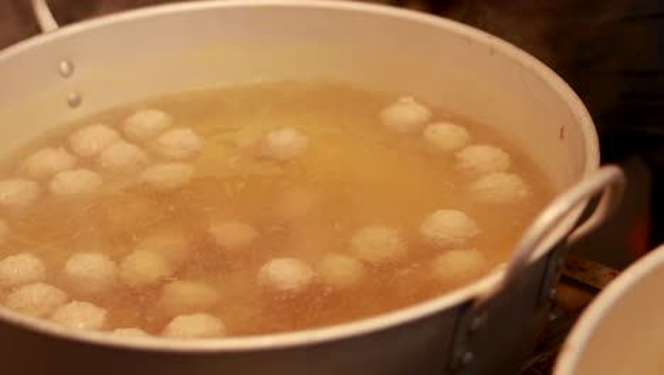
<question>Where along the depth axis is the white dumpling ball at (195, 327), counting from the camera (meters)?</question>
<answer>The camera is 0.803 meters from the white dumpling ball at (195, 327).</answer>
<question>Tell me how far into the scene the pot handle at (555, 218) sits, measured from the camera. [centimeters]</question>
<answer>Maybe 67.2 centimeters.</answer>
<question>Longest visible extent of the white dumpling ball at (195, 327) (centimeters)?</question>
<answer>I make the white dumpling ball at (195, 327) about 3.7 centimeters.</answer>
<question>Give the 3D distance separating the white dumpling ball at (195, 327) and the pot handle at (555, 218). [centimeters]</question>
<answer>It's about 24.4 centimeters.</answer>
